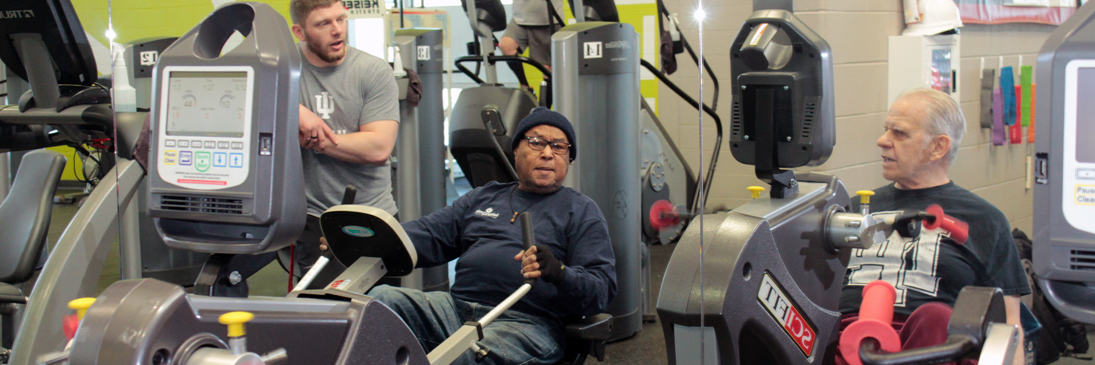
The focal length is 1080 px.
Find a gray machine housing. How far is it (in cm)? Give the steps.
Pixel: (606, 143)
Edge pixels: (588, 22), (632, 333)
Apparent size = √((632 − 588)² + (333 − 22)²) = 314 px
Physical size ≈ 127.6 cm
Distance from the camera = focal length × physical size / apparent size = 1080 × 127.6 / 314 = 438.9 cm
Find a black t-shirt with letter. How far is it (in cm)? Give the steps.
Pixel: (936, 252)
Edge pixels: (848, 263), (1013, 241)
Apparent size = √((1013 − 848)² + (263 − 241)²) = 166 px
Physical size ≈ 45.1 cm
Distance from the camera = focal length × physical size / apparent size = 1080 × 45.1 / 166 = 293.4 cm
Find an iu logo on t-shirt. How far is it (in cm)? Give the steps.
Pixel: (900, 262)
Edge pixels: (848, 266), (938, 258)
Apparent size = √((938 − 848)² + (266 − 258)²) = 90 px
Physical size ≈ 25.1 cm
Distance from the camera = focal length × physical size / apparent size = 1080 × 25.1 / 90 = 301.2 cm
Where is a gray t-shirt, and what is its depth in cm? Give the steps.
Pixel: (346, 115)
Edge pixels: (339, 203), (350, 47)
Apparent size = √((350 − 339)² + (203 − 47)²) = 156 px
Physical size ≈ 46.5 cm
Distance from the camera = focal length × physical size / apparent size = 1080 × 46.5 / 156 = 321.9 cm
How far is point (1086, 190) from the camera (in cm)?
214.9
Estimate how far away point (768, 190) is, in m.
2.694
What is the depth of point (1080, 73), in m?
2.120
